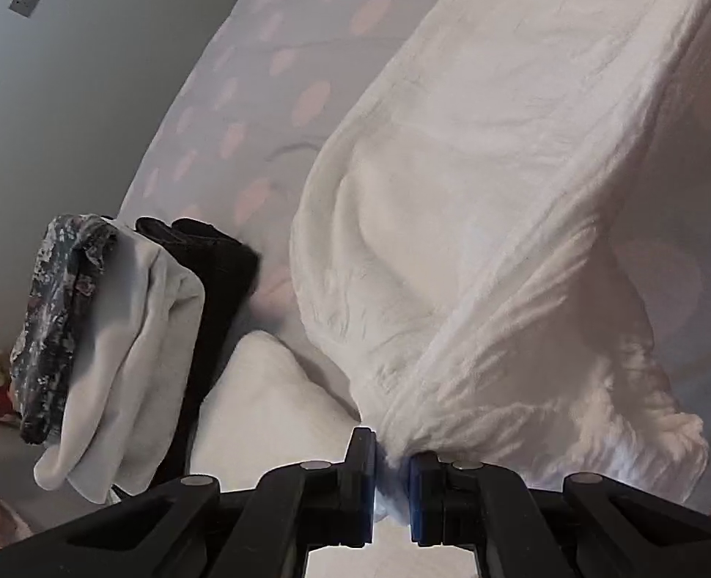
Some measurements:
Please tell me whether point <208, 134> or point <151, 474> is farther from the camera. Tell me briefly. Farther: point <208, 134>
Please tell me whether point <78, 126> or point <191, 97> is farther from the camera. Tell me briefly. Farther: point <78, 126>
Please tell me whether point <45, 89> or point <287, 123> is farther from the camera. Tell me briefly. Farther: point <45, 89>
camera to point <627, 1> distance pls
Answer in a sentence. The depth is 34.7 centimetres.
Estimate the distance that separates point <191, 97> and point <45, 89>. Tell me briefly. Around 104.7 centimetres, point to point.
